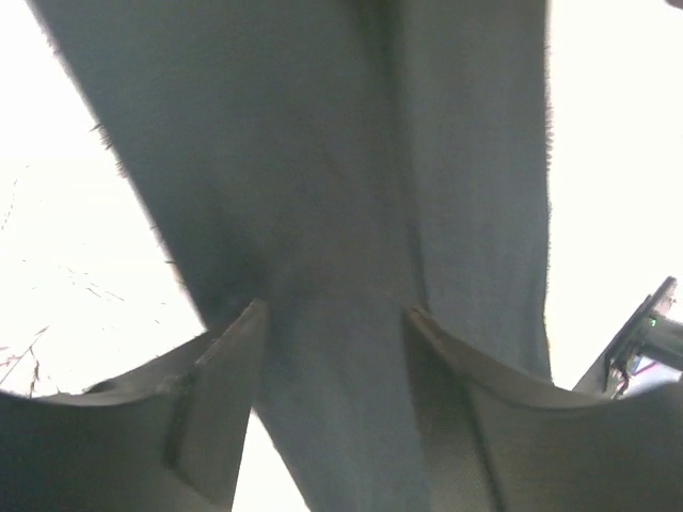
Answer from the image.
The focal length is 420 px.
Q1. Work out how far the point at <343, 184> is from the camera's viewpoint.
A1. 0.184 m

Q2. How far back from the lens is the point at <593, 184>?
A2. 0.341 m

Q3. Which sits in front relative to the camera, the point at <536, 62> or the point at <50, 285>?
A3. The point at <50, 285>

